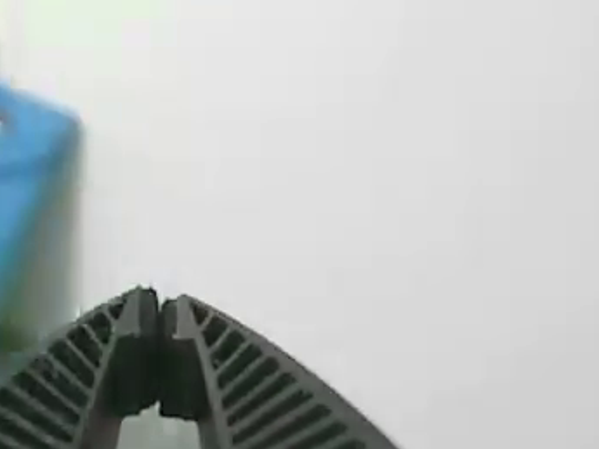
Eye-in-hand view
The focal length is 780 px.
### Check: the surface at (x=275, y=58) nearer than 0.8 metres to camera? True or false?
True.

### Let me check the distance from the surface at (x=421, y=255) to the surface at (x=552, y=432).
A straight line from the surface at (x=421, y=255) to the surface at (x=552, y=432) would be 0.140 metres long.

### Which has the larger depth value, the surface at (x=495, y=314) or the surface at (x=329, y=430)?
Measured from the camera, the farther of the surface at (x=495, y=314) and the surface at (x=329, y=430) is the surface at (x=495, y=314).

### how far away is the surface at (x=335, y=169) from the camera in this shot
The surface at (x=335, y=169) has a depth from the camera of 0.591 metres.

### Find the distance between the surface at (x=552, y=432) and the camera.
The estimated depth of the surface at (x=552, y=432) from the camera is 0.546 metres.

